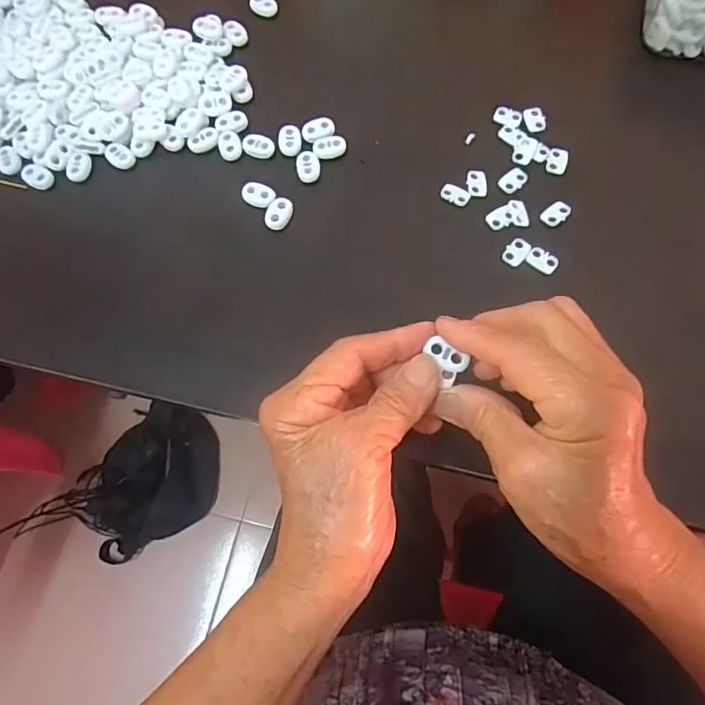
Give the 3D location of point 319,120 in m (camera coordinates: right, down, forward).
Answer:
(-0.023, -0.158, 0.355)

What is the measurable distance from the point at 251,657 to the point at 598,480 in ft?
0.53

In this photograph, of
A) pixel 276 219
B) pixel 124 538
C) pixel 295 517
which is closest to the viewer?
pixel 295 517

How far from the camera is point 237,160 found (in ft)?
1.17

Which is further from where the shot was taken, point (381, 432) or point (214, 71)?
point (214, 71)

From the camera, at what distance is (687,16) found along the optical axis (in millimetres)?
341

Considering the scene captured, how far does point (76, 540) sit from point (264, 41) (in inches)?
39.62

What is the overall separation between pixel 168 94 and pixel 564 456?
1.123ft

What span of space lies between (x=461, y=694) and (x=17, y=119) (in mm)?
472

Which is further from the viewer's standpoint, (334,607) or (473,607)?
(473,607)

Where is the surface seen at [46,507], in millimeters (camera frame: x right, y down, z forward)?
(-555, 281, 942)

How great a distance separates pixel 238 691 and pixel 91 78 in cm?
39.1

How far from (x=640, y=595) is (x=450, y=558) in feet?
1.87

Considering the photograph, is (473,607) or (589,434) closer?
(589,434)

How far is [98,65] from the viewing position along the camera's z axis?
37.1 centimetres

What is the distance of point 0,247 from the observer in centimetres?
40.2

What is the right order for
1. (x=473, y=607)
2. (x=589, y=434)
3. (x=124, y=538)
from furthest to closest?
(x=124, y=538) > (x=473, y=607) > (x=589, y=434)

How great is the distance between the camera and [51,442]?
101.6 cm

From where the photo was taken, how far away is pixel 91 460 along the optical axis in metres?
1.09

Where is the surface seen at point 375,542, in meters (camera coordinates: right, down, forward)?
(0.010, 0.080, 0.218)

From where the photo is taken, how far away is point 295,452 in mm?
216

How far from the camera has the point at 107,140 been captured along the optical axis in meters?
0.35

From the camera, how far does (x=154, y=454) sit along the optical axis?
1007mm
